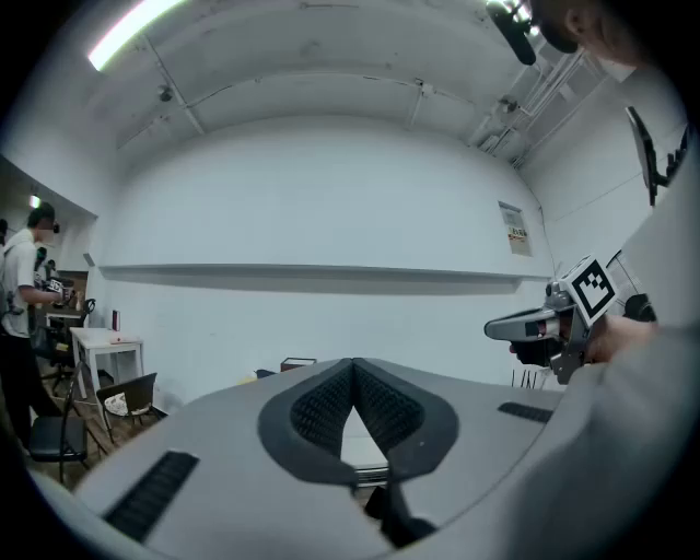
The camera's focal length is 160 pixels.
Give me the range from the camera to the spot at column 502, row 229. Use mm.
1214 millimeters.
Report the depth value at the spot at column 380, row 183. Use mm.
1117 millimeters.
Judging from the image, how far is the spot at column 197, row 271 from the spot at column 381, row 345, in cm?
roughly 151.9 centimeters
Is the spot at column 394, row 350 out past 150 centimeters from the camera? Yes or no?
No.
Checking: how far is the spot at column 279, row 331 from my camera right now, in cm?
It's about 103.7 centimeters away.
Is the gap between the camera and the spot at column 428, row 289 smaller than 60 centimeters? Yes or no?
No.
